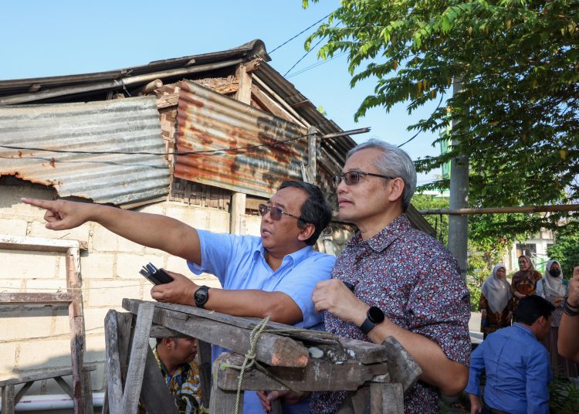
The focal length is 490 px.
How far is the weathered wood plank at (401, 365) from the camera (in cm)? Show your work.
Edge pixels: (381, 343), (415, 383)
Actual span ≈ 14.7 cm
Span in the image = √((415 − 381)² + (383 − 343)²) = 52 px
Depth = focal length × actual span ÷ span in the image = 490 × 14.7 ÷ 52 = 138.5 cm
